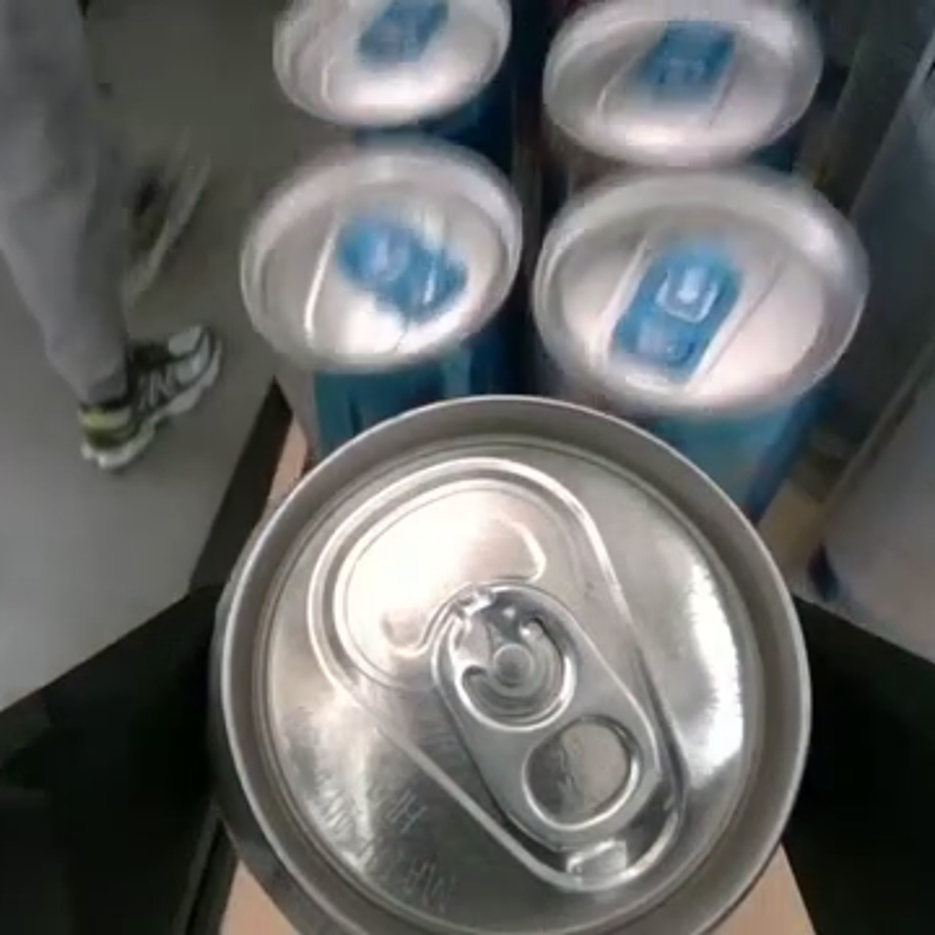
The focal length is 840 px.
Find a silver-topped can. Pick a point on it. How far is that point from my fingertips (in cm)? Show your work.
Where the fingertips would meet: at (462, 623), depth ≈ 11.0 cm
Silver-topped can: at (702, 263), depth ≈ 13.8 cm
Forward = object depth - fingertip depth = 13.8 - 11.0 = 2.8 cm
Right of the fingertips ≈ 4.2 cm
Down from the fingertips ≈ -5.4 cm
Straight-line distance = √(forward² + right² + down²) = √(2.8² + 4.2² + (-5.4)²) = 7.4 cm
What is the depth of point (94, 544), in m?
1.333
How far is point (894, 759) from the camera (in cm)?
7.1
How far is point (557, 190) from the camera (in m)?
0.171
